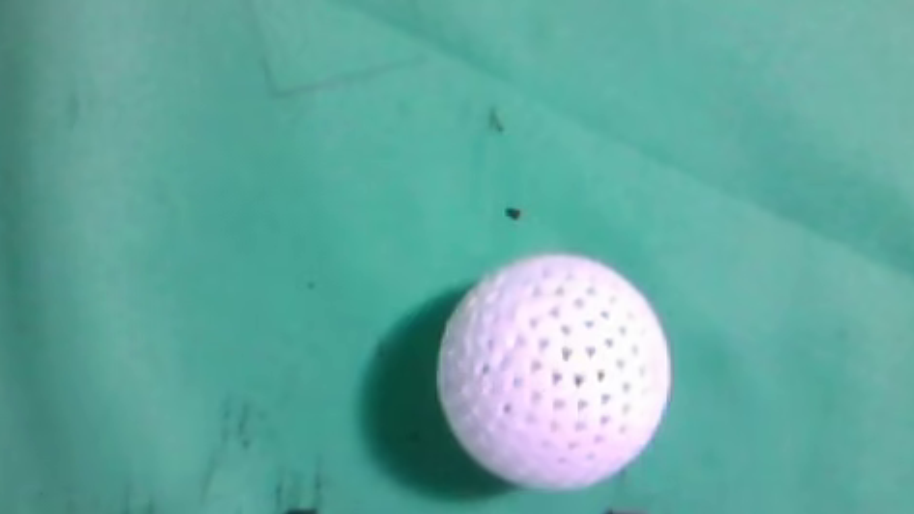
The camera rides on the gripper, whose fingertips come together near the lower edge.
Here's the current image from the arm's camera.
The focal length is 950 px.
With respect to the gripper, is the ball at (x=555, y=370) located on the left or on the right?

right

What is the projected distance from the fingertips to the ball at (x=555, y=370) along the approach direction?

roughly 1.2 in

